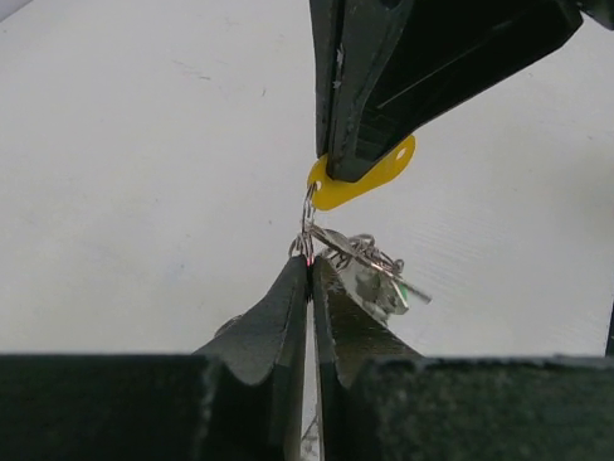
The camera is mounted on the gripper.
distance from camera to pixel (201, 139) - 46 centimetres
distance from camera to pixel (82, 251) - 40 centimetres
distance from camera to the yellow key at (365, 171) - 16 centimetres
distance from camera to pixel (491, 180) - 42 centimetres
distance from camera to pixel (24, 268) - 39 centimetres
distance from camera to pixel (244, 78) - 51 centimetres
